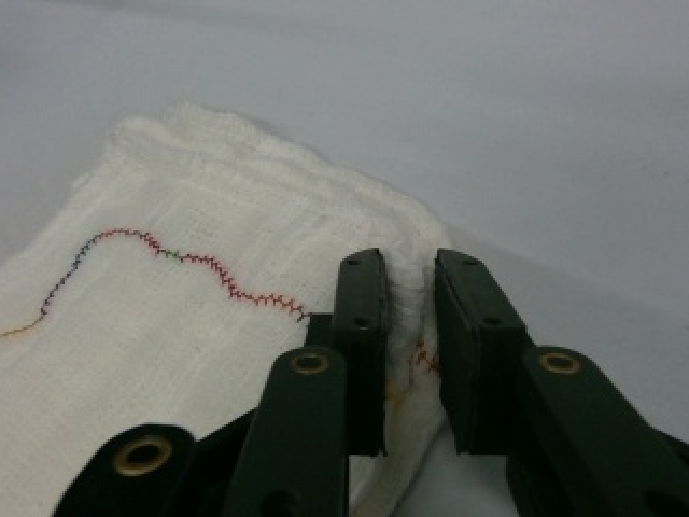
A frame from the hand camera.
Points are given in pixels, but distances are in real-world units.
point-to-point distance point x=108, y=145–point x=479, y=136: 14.0cm
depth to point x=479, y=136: 13.5cm
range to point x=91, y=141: 19.9cm
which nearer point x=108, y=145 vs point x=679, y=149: point x=679, y=149
